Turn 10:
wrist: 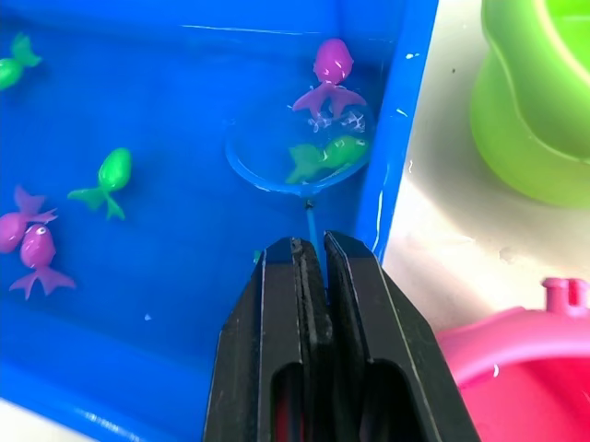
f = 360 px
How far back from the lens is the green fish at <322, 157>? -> 16.6 cm
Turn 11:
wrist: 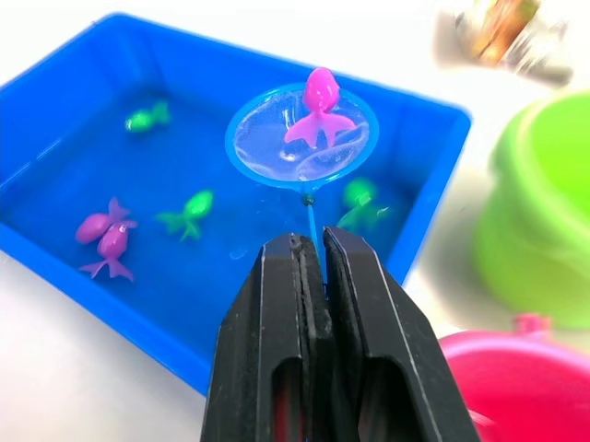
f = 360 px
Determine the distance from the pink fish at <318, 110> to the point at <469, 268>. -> 13.3 cm
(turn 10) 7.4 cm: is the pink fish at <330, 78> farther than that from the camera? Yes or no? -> Yes
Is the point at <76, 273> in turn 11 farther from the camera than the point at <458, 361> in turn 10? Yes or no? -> Yes
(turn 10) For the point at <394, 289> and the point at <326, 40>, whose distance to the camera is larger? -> The point at <326, 40>
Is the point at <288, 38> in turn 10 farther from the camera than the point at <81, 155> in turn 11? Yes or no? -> No
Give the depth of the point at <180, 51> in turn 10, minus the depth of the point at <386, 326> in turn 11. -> 14.5 cm
